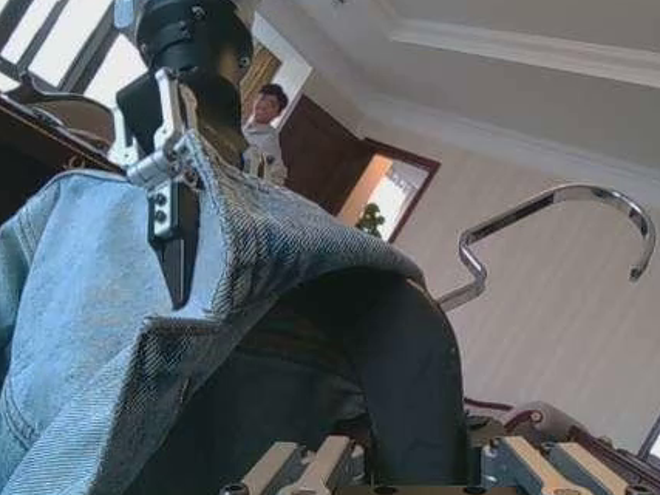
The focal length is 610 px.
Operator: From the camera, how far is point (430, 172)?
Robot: approx. 15.8 feet
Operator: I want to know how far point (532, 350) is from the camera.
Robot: approx. 12.1 feet
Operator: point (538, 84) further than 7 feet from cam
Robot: yes
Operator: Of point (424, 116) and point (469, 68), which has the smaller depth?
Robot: point (469, 68)
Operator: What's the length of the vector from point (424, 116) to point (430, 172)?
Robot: approx. 1.7 feet
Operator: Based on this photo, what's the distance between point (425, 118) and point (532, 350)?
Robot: approx. 7.2 feet
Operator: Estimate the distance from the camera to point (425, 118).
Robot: approx. 16.4 feet
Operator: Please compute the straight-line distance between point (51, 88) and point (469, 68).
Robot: approx. 9.3 feet
